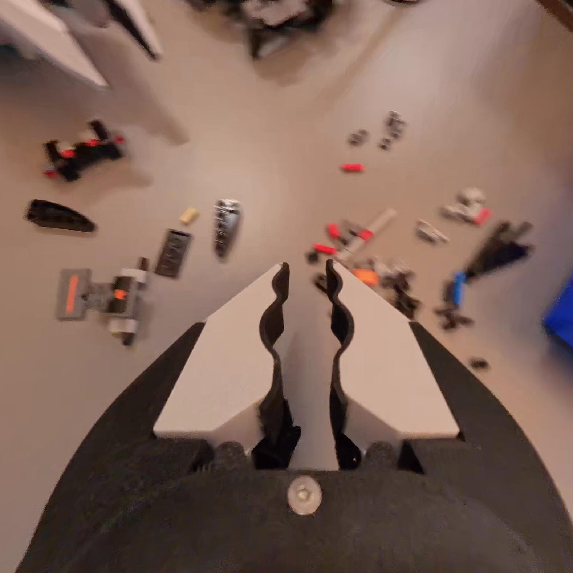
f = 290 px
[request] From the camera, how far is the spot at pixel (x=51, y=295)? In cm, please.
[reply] 19.8 cm.
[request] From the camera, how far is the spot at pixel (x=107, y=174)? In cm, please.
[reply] 21.9 cm.
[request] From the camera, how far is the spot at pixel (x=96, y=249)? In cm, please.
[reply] 20.6 cm.
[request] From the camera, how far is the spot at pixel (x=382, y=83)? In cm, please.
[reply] 24.2 cm.
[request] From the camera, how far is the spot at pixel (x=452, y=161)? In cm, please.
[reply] 22.5 cm.
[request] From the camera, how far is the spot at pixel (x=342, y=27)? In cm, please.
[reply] 25.5 cm.
